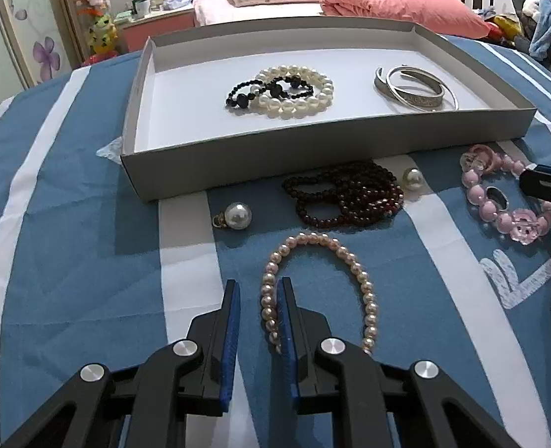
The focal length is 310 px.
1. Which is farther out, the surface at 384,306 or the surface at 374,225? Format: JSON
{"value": "surface at 374,225"}
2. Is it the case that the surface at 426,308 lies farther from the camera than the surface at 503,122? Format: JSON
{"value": false}
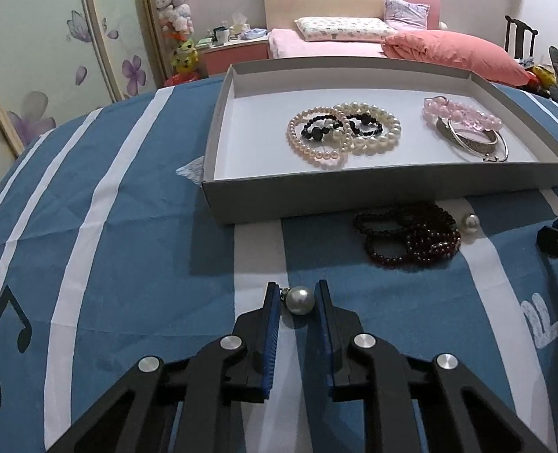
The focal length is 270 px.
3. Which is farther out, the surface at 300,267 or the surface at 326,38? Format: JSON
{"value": "surface at 326,38"}
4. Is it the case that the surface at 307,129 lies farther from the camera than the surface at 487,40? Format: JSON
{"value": false}
